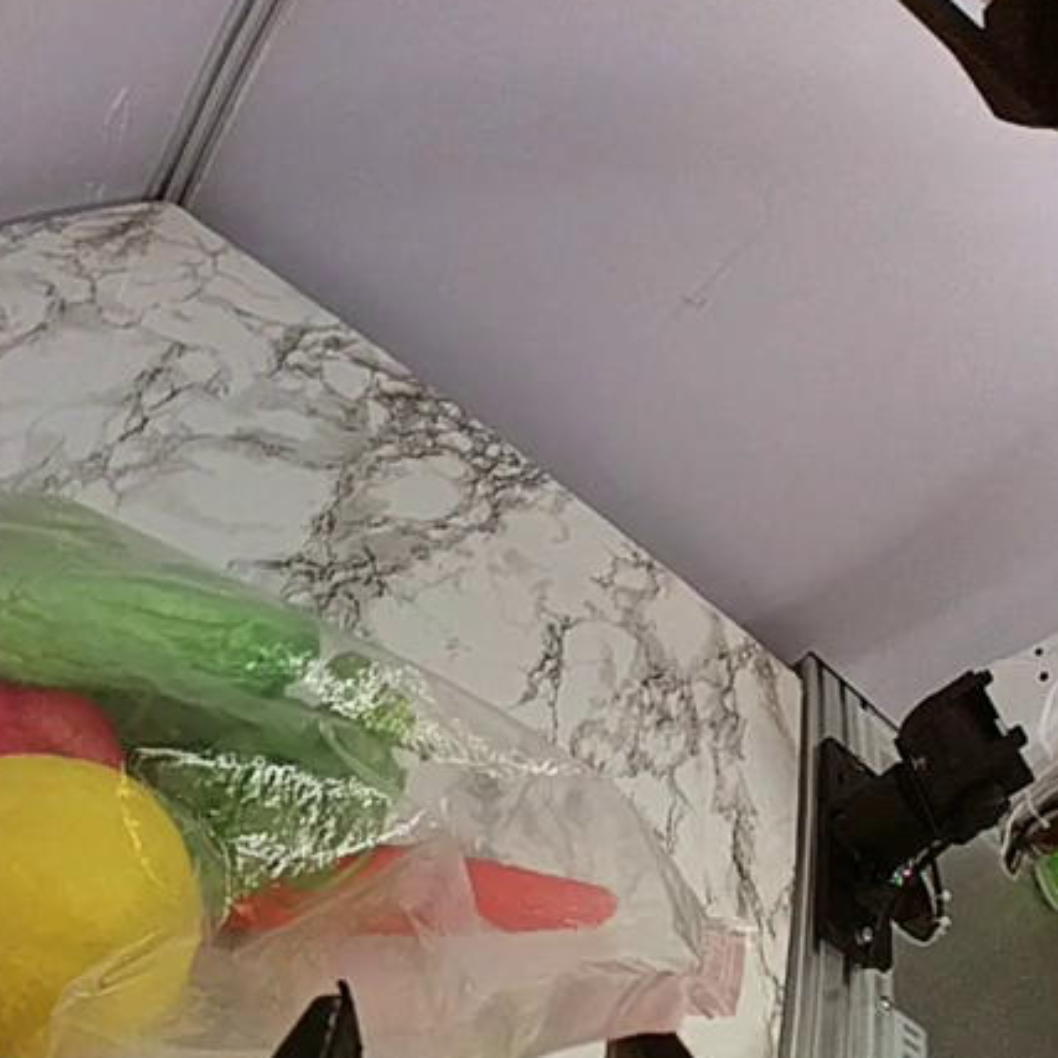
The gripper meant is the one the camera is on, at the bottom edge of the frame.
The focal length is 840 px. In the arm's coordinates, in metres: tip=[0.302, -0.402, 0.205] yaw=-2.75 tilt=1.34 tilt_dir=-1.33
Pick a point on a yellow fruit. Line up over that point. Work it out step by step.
Yellow fruit: pixel (48, 865)
Where the gripper would land: below the image
Offset right in the image ≈ -0.055 m
Offset up in the image ≈ 0.044 m
Image right, in the arm's axes = (cos(yaw), sin(yaw)) = (cos(-2.75), sin(-2.75)) = (-0.924, -0.382)
Image up, in the arm's axes = (-sin(yaw), cos(yaw)) = (0.382, -0.924)
Move = offset right * image right + offset up * image up = -0.055 * (-0.924, -0.382) + 0.044 * (0.382, -0.924) = (0.068, -0.020) m
Goal = tip + move = (0.302, -0.402) + (0.068, -0.020) = (0.370, -0.422) m
Distance to move = sqrt(0.068^2 + (-0.020)^2) = 0.071 m
Lined up already (within 0.02 m)? 0.071 >= 0.02, so no
